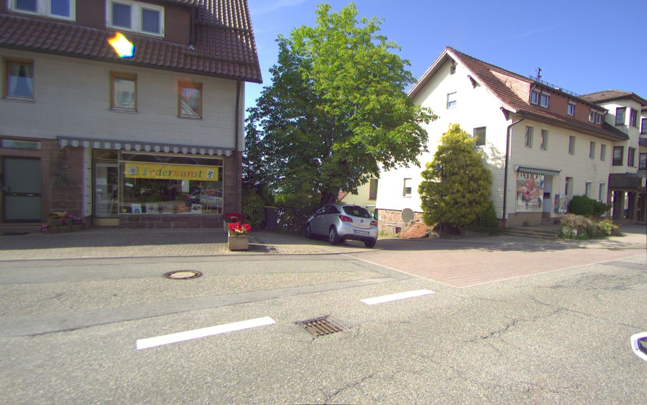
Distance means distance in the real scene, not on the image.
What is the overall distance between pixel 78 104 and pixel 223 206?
5.58 m

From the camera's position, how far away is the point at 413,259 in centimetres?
854

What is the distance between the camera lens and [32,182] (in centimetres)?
1073

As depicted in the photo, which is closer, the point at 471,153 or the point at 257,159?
the point at 257,159

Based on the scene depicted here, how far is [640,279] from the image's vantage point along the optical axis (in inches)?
267

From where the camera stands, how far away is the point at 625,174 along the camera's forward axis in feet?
78.4

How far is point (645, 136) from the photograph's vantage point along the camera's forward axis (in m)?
26.9

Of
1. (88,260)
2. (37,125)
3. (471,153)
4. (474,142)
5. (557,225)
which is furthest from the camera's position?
(474,142)

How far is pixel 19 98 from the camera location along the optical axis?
34.1ft

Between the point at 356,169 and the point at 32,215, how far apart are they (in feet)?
36.6

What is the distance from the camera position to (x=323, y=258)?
8046 mm

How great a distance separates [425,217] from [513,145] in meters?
6.01

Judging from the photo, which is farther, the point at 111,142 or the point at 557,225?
the point at 557,225

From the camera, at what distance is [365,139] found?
12190 millimetres

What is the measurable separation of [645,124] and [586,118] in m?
8.34

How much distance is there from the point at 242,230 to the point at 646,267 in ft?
32.9

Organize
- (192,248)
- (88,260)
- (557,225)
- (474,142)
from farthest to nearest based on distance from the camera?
(474,142)
(557,225)
(192,248)
(88,260)

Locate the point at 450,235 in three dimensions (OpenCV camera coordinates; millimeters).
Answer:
(7024, 1651, 18705)

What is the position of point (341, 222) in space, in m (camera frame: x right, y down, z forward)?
(0.53, 0.59, 11.32)

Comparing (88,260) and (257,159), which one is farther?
(257,159)

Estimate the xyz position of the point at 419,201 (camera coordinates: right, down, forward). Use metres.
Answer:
(5.83, -0.19, 20.76)

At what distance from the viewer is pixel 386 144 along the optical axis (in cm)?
1254

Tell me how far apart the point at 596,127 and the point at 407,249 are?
2097cm
